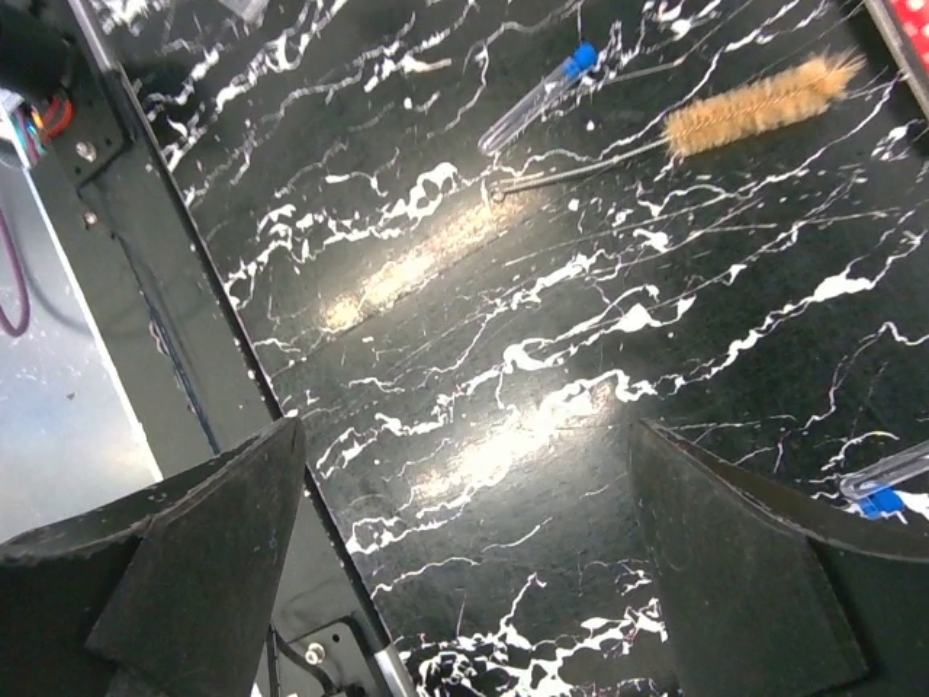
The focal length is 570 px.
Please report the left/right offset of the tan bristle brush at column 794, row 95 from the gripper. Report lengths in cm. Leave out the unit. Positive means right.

17.2

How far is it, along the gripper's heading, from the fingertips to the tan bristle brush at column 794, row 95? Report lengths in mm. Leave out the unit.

210

